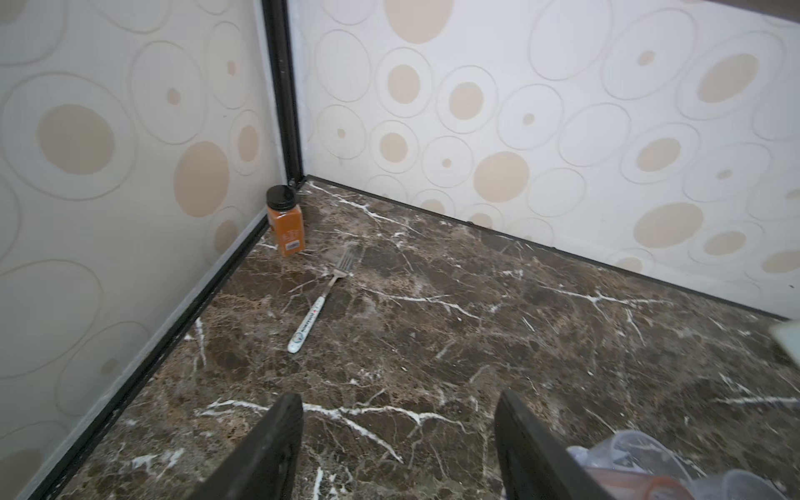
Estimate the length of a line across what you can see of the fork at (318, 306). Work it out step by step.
Real size ≈ 19.5 cm
Endpoints: (291, 353), (354, 248)
Size in the image = √((354 - 291)² + (353 - 248)²) = 122 px
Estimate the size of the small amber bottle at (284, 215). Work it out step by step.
Real size ≈ 10.6 cm
Endpoints: (275, 186), (296, 251)
Size in the image = √((296 - 275)² + (251 - 186)²) = 68 px
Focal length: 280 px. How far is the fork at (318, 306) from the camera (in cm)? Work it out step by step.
Depth = focal length · real size / size in the image = 280 · 19.5 / 122 = 44.8 cm
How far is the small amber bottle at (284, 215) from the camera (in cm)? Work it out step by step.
Depth = focal length · real size / size in the image = 280 · 10.6 / 68 = 43.6 cm
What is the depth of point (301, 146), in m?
0.61
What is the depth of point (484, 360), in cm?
41.1
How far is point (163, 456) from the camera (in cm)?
28.6
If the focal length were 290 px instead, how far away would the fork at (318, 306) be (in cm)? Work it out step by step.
Depth = focal length · real size / size in the image = 290 · 19.5 / 122 = 46.4 cm
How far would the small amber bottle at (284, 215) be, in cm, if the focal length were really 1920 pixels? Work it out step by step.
Depth = focal length · real size / size in the image = 1920 · 10.6 / 68 = 299.3 cm
